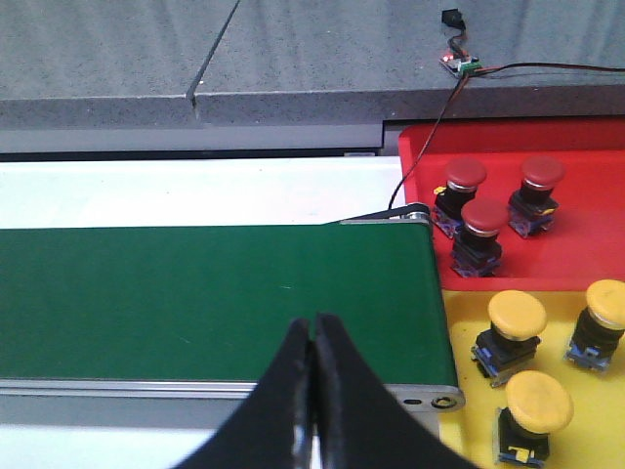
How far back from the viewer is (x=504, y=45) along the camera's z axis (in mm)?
577

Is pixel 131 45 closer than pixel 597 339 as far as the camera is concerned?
No

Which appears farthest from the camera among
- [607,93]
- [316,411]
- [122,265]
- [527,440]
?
[607,93]

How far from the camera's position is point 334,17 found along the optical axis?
684 millimetres

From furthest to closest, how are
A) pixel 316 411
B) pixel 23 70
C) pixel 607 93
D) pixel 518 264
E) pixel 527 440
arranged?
1. pixel 23 70
2. pixel 607 93
3. pixel 518 264
4. pixel 527 440
5. pixel 316 411

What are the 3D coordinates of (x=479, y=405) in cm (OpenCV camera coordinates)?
(12.3, 13.5, 36.1)

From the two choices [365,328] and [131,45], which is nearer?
[365,328]

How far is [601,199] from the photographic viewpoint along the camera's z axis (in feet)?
1.66

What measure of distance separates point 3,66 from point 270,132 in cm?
37.1

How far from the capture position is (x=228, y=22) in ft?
2.28

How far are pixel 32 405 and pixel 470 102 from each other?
0.51 meters

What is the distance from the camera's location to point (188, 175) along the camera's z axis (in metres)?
0.60

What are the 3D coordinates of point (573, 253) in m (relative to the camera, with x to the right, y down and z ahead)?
(0.245, 0.028, 0.457)

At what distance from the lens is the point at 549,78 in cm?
51.4

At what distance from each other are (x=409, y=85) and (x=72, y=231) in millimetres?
371

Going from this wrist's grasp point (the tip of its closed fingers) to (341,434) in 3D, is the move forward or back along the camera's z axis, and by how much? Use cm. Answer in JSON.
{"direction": "back", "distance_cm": 4.7}

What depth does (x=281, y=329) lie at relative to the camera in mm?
345

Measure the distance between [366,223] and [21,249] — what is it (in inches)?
11.84

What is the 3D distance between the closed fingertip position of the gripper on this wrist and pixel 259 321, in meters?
0.24

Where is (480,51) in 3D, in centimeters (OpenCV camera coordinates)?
(19.6, -20.5, 57.0)

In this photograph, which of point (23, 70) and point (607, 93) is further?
point (23, 70)

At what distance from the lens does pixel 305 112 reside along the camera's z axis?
0.55 metres

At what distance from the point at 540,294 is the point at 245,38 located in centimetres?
48.8

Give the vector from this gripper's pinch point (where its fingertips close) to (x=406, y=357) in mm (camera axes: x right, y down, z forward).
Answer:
(60, 57, 204)

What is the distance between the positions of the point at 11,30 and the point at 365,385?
86.3 centimetres

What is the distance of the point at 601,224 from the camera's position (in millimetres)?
482

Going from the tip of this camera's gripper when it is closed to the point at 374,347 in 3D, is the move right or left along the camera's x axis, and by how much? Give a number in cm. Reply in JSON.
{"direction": "right", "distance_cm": 4.0}
